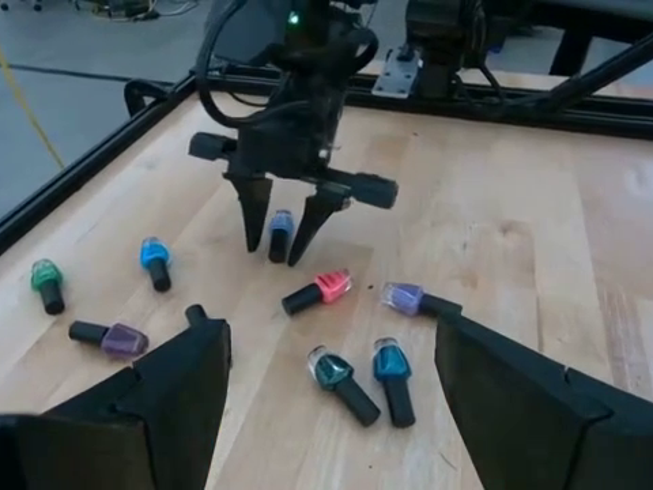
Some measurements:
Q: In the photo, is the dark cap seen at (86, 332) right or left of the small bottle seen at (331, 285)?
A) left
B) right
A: A
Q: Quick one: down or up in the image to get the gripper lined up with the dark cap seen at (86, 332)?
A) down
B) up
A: A
